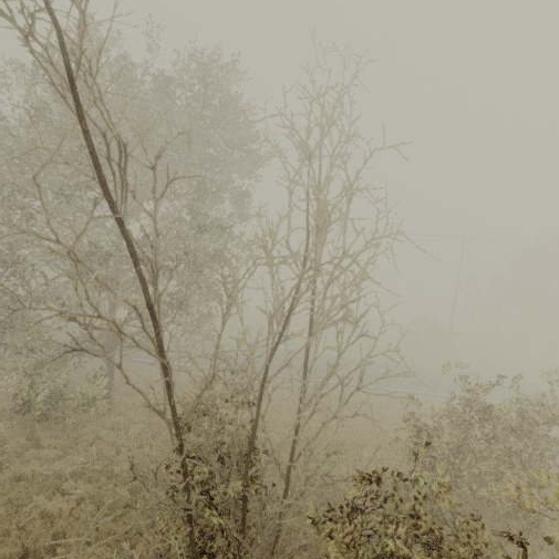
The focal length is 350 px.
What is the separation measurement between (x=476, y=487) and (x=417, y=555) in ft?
21.5

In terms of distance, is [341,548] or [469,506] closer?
[341,548]

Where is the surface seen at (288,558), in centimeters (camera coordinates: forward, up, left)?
(824, -690, -24)

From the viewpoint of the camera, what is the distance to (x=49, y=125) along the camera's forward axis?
10706mm

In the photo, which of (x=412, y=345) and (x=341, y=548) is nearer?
(x=341, y=548)

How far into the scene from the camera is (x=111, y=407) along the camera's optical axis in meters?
14.5

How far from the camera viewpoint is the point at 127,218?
14.1 m

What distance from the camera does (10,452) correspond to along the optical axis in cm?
1123

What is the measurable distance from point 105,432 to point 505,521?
13.2m

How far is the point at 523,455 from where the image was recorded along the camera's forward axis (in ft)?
30.0

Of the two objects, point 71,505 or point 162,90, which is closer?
point 71,505

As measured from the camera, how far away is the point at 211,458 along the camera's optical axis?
549 centimetres

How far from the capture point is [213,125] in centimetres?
1364

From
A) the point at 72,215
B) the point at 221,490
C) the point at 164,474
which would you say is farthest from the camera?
the point at 72,215

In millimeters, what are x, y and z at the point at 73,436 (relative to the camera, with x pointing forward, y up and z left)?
(12602, -5535, 7099)

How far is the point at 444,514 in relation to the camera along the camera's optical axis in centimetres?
937

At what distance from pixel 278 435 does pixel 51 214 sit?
10.4m

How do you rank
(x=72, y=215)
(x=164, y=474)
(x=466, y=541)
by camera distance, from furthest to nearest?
(x=72, y=215) → (x=164, y=474) → (x=466, y=541)

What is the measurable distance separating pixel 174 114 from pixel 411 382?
20.3 m

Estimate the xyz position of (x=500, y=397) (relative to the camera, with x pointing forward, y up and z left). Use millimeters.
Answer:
(21742, -7888, -14706)

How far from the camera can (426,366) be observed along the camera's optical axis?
92.0 feet
